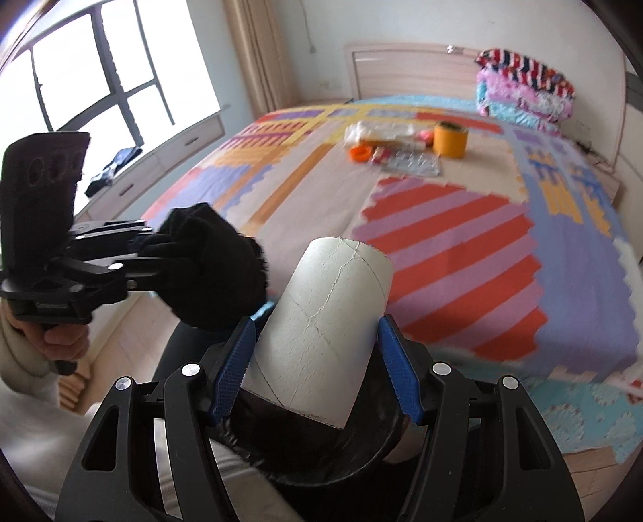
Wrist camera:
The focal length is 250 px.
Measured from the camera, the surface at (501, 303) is 14.7 cm away.
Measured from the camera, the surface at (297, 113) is 53.9 cm away.
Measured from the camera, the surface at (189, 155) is 138.5 cm away.
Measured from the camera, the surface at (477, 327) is 14.7 cm away.
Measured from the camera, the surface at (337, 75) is 172.2 cm away.
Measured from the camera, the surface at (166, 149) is 122.7 cm away.
